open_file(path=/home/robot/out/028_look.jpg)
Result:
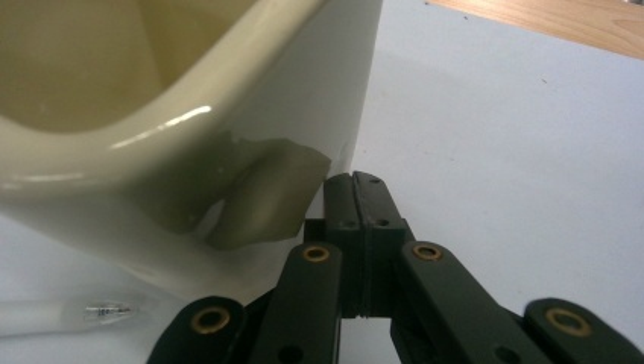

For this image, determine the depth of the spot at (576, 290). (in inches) about 5.2 inches
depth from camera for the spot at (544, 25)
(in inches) about 9.3 inches
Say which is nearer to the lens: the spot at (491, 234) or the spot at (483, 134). the spot at (491, 234)
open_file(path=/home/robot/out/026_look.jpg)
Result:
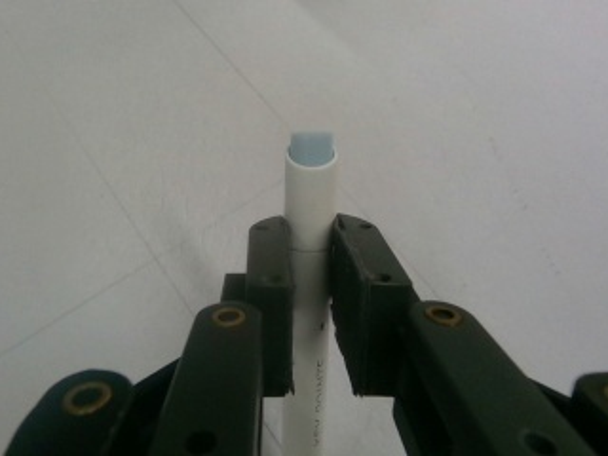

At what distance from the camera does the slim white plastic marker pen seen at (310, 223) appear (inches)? about 3.8 inches
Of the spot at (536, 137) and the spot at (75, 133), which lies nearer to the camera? the spot at (75, 133)
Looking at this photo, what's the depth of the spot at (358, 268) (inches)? about 3.2 inches
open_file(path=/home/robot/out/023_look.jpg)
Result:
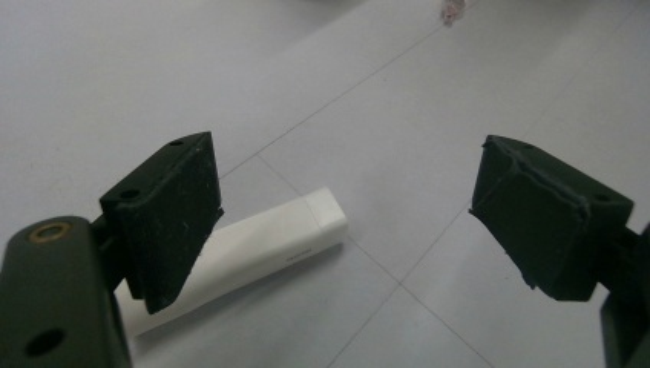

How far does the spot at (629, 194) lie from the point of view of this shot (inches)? about 6.6 inches
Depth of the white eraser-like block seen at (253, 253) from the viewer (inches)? about 4.7 inches
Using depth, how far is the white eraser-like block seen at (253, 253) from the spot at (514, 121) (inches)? about 6.5 inches
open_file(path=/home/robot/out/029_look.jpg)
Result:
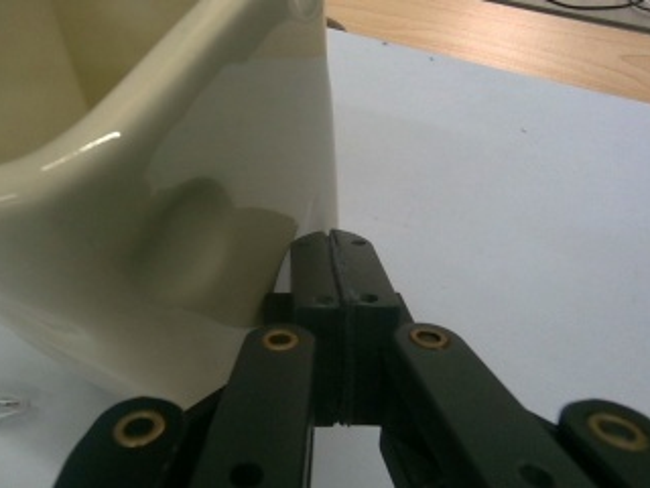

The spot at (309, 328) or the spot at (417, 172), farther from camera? the spot at (417, 172)
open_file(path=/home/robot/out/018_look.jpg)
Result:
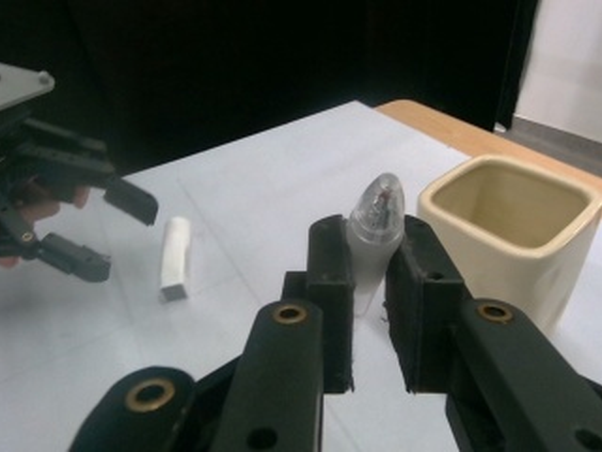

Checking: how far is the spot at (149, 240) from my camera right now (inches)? about 16.3 inches
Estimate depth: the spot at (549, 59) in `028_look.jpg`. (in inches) about 7.6 inches
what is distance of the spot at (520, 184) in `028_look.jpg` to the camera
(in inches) about 6.0 inches
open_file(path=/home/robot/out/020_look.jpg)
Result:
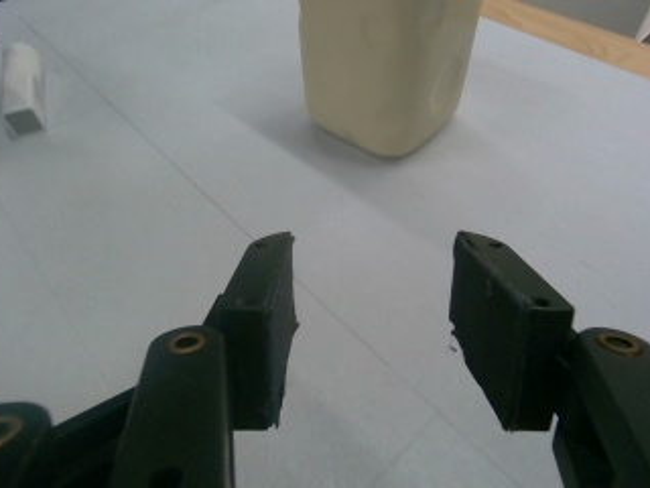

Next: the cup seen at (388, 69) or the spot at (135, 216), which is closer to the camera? the cup seen at (388, 69)
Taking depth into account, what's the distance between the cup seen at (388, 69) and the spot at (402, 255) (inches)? about 3.6 inches
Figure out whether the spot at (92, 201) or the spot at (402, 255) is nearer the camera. the spot at (402, 255)
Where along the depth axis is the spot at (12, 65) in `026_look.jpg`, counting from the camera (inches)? about 8.3 inches
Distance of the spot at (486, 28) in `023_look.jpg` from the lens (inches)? about 9.6 inches
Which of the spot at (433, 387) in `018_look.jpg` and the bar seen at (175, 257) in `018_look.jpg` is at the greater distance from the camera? the bar seen at (175, 257) in `018_look.jpg`
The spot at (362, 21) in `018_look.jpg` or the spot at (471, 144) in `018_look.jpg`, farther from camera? the spot at (362, 21) in `018_look.jpg`
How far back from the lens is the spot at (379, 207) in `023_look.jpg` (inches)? about 6.1 inches
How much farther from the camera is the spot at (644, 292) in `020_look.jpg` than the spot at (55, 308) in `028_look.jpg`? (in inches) 3.1 inches
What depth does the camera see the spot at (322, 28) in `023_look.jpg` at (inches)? about 9.2 inches
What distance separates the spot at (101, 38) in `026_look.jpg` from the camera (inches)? about 8.9 inches
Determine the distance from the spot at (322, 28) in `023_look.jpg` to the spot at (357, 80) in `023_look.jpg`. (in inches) about 2.3 inches
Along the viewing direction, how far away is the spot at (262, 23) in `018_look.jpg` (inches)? about 46.7 inches
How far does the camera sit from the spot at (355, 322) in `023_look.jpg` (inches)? about 5.0 inches
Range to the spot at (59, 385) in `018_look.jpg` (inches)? about 11.6 inches
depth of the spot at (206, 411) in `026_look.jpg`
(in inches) about 2.0 inches
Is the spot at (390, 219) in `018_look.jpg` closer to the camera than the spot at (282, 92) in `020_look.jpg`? yes
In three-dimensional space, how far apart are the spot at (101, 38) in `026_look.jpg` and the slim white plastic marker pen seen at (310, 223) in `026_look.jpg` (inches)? about 8.0 inches
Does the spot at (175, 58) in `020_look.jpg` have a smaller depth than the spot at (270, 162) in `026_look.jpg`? no
